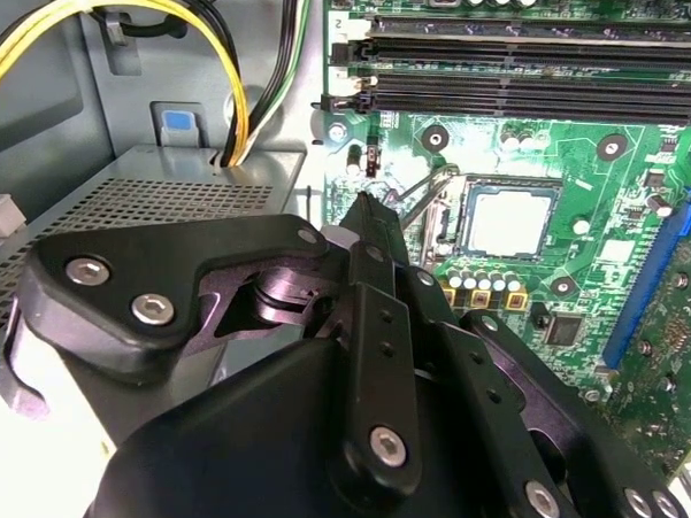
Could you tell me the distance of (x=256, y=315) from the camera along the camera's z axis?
4.49 inches

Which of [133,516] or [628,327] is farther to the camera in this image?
[628,327]

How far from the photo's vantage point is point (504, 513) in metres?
0.064

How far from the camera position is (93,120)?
21.1 cm

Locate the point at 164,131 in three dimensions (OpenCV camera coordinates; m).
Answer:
(-0.088, -0.062, 0.218)

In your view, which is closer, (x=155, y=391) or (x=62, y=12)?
(x=155, y=391)

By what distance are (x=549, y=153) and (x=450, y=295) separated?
84 mm

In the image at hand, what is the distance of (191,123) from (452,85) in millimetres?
121

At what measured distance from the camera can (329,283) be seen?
0.375 ft

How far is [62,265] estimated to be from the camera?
7.1cm

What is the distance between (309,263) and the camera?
112 mm

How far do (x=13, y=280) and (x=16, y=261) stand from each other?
0.037 ft

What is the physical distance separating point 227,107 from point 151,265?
15.1 centimetres

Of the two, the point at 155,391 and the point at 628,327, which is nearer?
the point at 155,391

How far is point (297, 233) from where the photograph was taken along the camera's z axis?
0.114 m

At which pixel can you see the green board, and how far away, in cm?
(616, 188), 20.5 cm

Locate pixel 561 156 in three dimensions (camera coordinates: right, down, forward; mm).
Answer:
(95, -45, 199)

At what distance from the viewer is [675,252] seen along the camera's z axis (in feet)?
0.673
